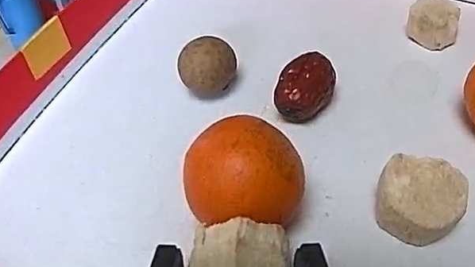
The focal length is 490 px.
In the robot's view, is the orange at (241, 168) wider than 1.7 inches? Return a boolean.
false
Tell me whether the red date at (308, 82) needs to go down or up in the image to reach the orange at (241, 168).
down
